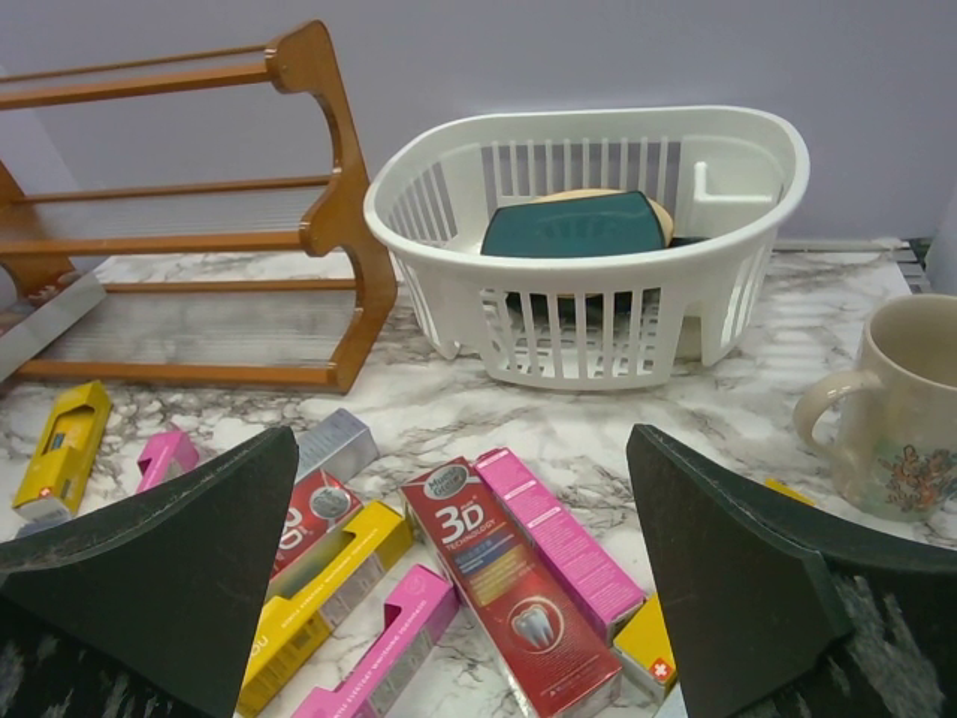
- If a wiper moved leftward across the whole photo, which would it pass later, the mug or the yellow toothpaste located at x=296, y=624?
- the yellow toothpaste
- In a per-half count of items, which half's total, left or right, does the mug add to?
- right
- Would shifting the gripper slightly rightward, as seen by the camera, bring it nearer to the yellow toothpaste?
- no
